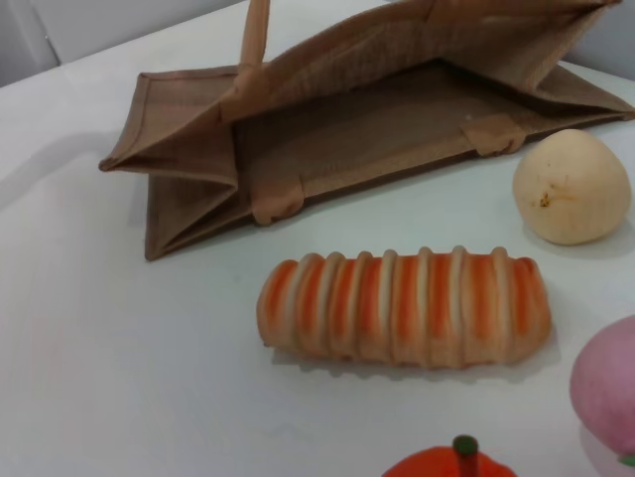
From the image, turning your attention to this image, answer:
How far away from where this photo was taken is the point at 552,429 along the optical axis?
0.822ft

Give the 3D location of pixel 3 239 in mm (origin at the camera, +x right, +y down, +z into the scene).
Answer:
(-253, 0, 479)

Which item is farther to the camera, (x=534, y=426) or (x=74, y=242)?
(x=74, y=242)

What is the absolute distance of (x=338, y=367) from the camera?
30.1 centimetres

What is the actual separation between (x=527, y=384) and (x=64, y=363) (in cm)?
25.0

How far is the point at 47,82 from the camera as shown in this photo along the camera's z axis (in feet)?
2.69

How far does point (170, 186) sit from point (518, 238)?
0.26 m

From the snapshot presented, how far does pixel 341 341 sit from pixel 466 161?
21.4 cm

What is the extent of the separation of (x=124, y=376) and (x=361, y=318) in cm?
14.0

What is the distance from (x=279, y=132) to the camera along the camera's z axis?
20.47 inches

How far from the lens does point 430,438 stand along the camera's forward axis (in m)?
0.26

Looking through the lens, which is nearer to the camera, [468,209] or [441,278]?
[441,278]

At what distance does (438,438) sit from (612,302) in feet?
0.39

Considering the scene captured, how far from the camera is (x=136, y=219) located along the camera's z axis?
46.7 cm

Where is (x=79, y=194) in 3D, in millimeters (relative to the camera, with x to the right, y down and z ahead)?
(-210, -39, 520)

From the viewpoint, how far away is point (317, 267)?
0.30 m

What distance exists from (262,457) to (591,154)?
0.22 metres

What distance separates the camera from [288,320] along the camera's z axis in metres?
0.28

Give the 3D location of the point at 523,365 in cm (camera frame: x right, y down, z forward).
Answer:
(9.2, 5.8, 28.0)

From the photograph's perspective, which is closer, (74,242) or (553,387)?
(553,387)

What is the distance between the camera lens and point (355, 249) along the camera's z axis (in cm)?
37.9
